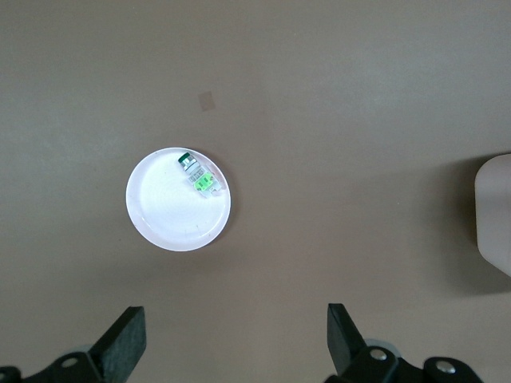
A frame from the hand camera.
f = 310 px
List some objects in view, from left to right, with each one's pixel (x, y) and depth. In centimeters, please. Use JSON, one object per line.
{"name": "white plate", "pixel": [161, 204], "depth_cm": 55.7}
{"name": "small clear bottle", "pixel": [202, 179], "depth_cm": 51.9}

